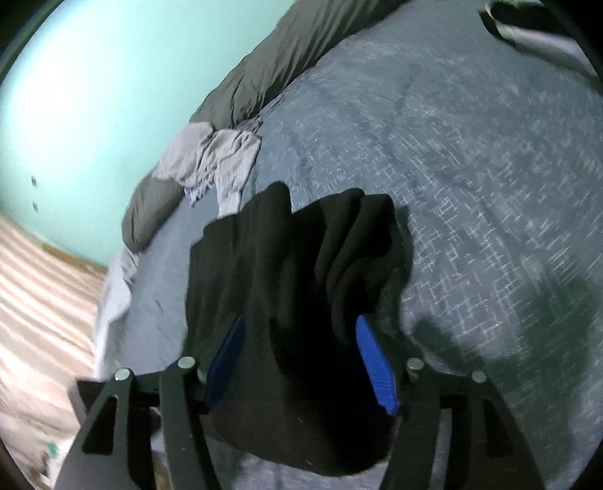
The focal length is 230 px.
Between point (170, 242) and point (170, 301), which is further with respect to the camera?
point (170, 242)

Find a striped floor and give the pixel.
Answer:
(42,302)

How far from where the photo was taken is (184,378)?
64mm

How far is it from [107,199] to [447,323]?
68.76 inches

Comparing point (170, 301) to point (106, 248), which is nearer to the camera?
point (170, 301)

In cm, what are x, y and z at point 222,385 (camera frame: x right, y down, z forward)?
(-3.0, 4.8, 7.5)

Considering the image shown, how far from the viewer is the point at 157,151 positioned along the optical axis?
3.194 feet

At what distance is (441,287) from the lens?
14.0 cm

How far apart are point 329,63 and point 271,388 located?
708mm

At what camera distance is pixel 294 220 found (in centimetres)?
16.8

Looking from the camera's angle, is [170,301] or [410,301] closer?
[410,301]

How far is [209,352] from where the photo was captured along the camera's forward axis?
0.08m

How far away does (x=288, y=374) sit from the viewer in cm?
12.3

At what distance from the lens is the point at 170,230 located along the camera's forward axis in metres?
0.81

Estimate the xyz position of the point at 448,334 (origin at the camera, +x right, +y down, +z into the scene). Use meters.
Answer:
(0.097, 0.049, 0.124)

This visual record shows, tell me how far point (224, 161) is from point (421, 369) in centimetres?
66.4

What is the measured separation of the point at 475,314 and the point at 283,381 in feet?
0.42

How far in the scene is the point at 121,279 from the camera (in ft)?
3.56
